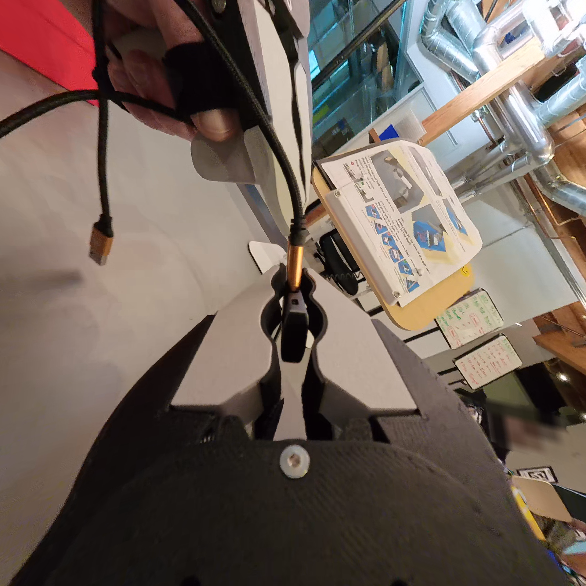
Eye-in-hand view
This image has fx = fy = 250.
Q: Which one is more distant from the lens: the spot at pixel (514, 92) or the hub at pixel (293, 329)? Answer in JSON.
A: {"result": "spot at pixel (514, 92)"}
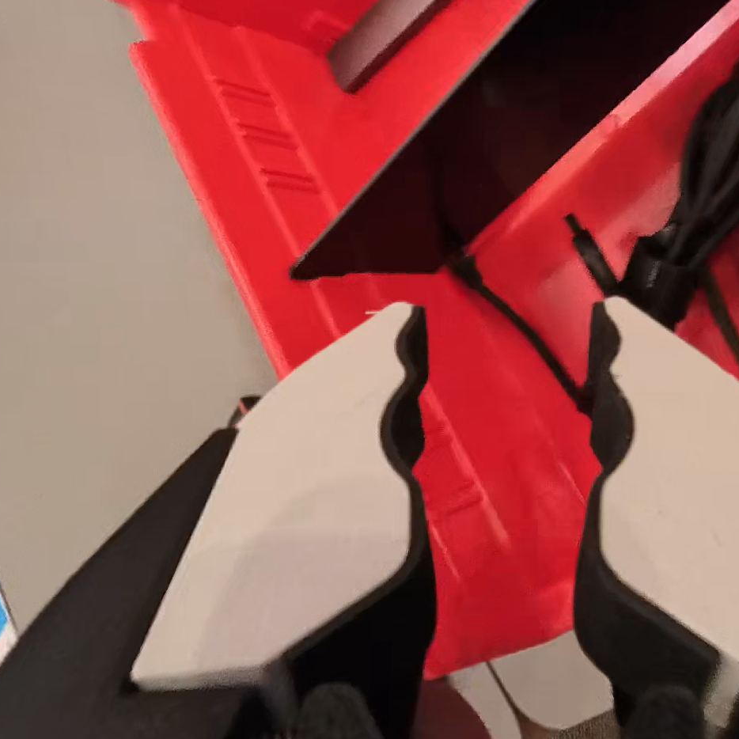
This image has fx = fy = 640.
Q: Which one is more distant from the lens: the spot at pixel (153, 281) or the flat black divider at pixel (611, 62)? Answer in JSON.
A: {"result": "spot at pixel (153, 281)"}
